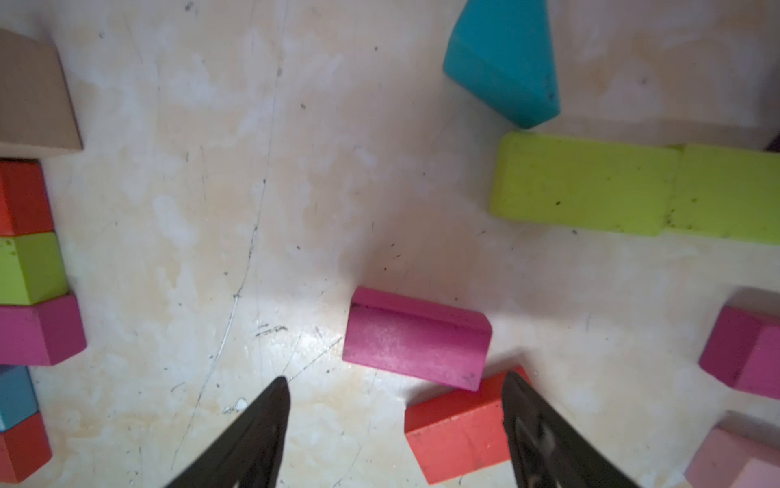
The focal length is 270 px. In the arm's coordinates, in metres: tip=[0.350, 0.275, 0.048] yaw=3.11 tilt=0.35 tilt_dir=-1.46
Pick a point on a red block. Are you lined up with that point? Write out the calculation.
Red block: at (456, 435)
Spot straight below the gripper: (395, 361)
Gap right in the image ≈ 0.027 m
Gap up in the image ≈ -0.033 m
Image right, in the arm's axes = (cos(yaw), sin(yaw)) = (cos(3.11), sin(3.11)) = (-1.000, 0.032)
Image up, in the arm's axes = (-sin(yaw), cos(yaw)) = (-0.032, -1.000)
Move = gap right × image right + gap up × image up = 0.027 × (-1.000, 0.032) + (-0.033) × (-0.032, -1.000) = (-0.026, 0.034) m
Goal = tip + move = (0.350, 0.275) + (-0.026, 0.034) = (0.324, 0.309) m
Length of the move = √((-0.026)² + 0.034²) = 0.043 m
Lined up (within 0.02 m)? 0.043 ≥ 0.02, so no
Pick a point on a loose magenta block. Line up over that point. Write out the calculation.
Loose magenta block: at (415, 338)
Spot straight below the gripper: (395, 361)
Gap right in the image ≈ 0.009 m
Gap up in the image ≈ 0.011 m
Image right, in the arm's axes = (cos(yaw), sin(yaw)) = (cos(3.11), sin(3.11)) = (-1.000, 0.032)
Image up, in the arm's axes = (-sin(yaw), cos(yaw)) = (-0.032, -1.000)
Move = gap right × image right + gap up × image up = 0.009 × (-1.000, 0.032) + 0.011 × (-0.032, -1.000) = (-0.009, -0.011) m
Goal = tip + move = (0.350, 0.275) + (-0.009, -0.011) = (0.341, 0.264) m
Length of the move = √((-0.009)² + (-0.011)²) = 0.014 m
Lined up before moving (within 0.02 m)? 0.014 < 0.02, so yes
